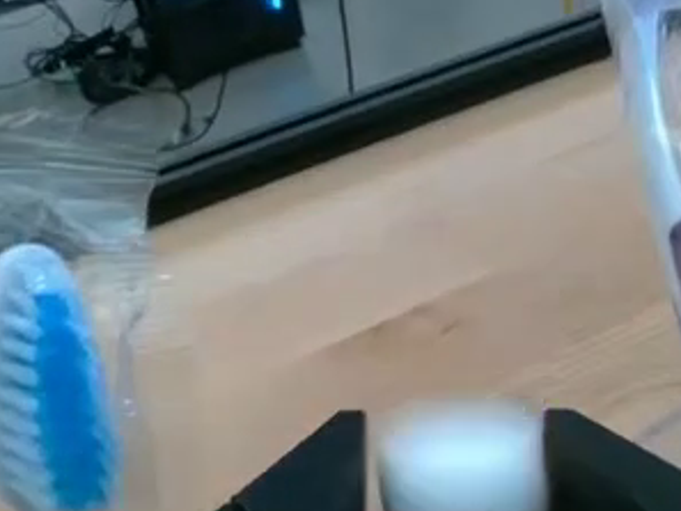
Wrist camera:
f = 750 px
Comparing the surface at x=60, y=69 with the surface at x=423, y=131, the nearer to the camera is the surface at x=423, y=131.
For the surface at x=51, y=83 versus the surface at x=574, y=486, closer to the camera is the surface at x=574, y=486.
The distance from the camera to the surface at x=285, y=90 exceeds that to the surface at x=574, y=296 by 198 cm.
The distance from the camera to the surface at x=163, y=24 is 227 cm.
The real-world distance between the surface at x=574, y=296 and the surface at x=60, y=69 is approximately 262 cm.
